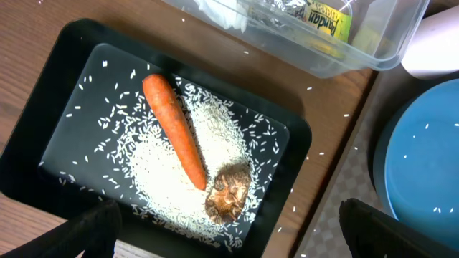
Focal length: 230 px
**Question:** What distance is there between the carrot at column 158, row 92 and the black tray at column 26, row 185? (in mm) Format: JSON
**Answer:** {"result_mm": 173}

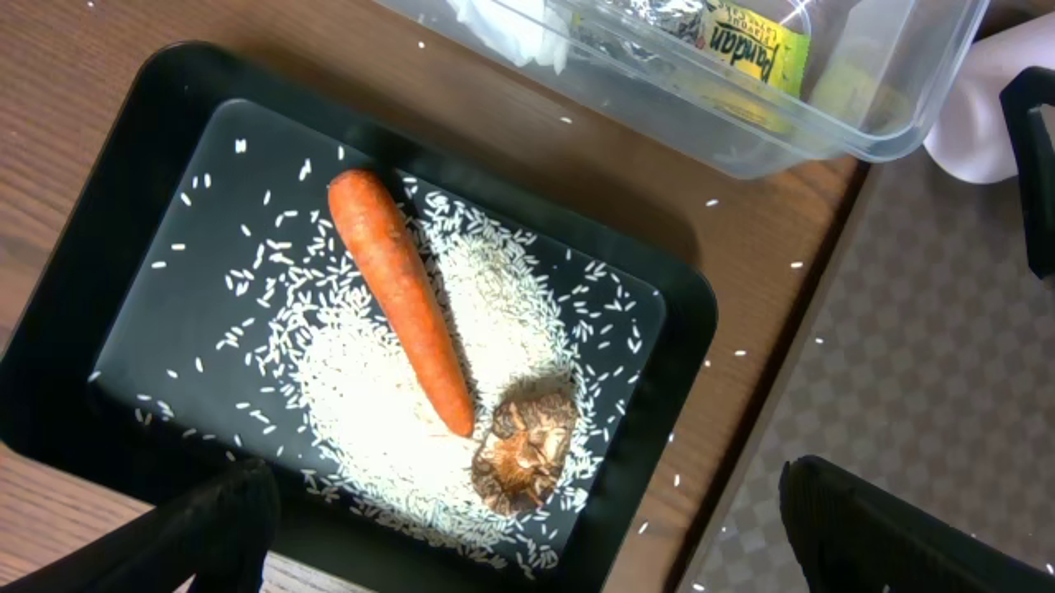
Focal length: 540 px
**Question:** What distance is there between the carrot at column 365, row 211 and the black tray at column 68, row 425? (in mm) Format: JSON
**Answer:** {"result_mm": 168}

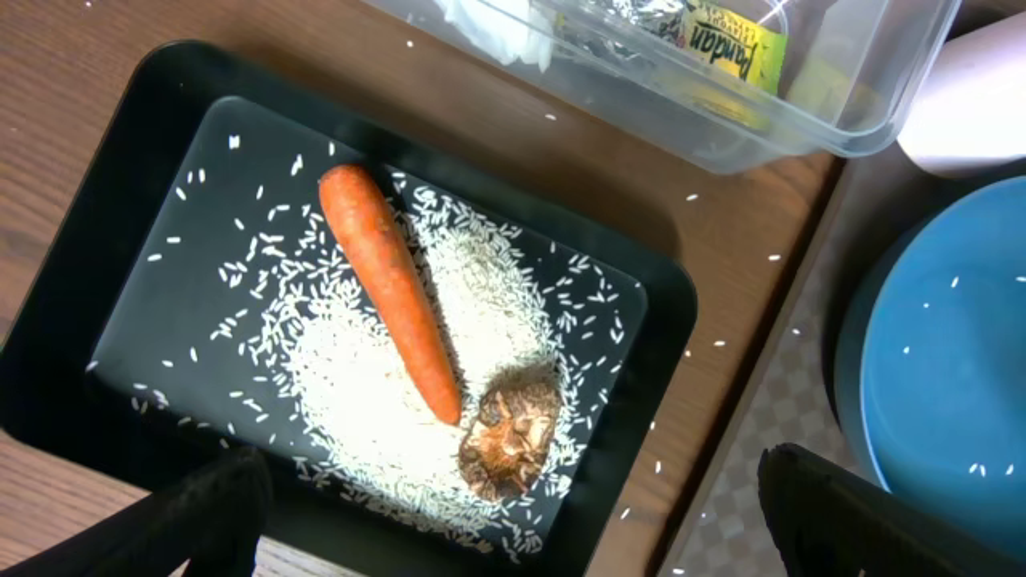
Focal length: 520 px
**Question:** What distance is there between the carrot at column 355, row 205 and the black tray at column 119, row 295? (in mm) Format: JSON
**Answer:** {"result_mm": 130}

